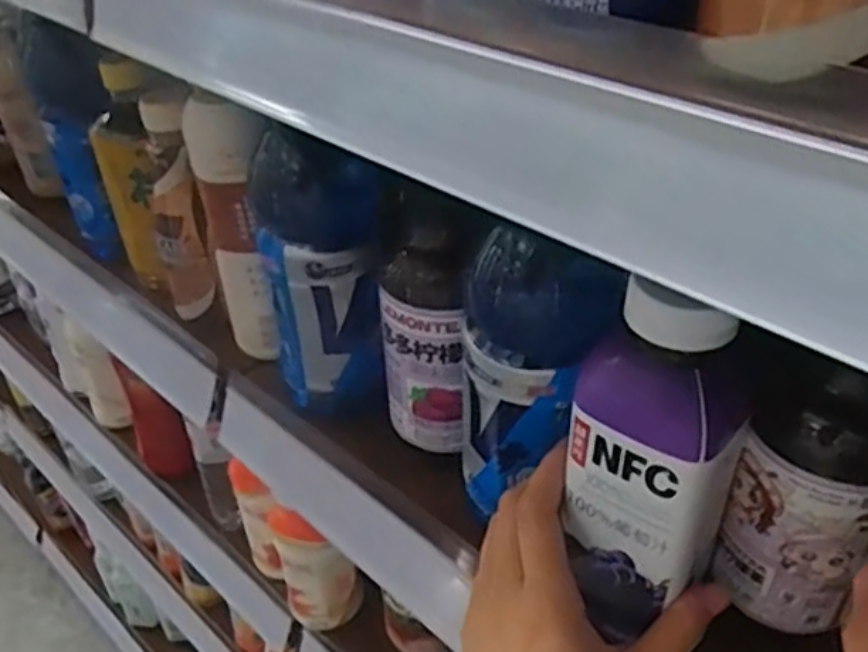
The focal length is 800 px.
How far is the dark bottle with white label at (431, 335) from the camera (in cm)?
41.8
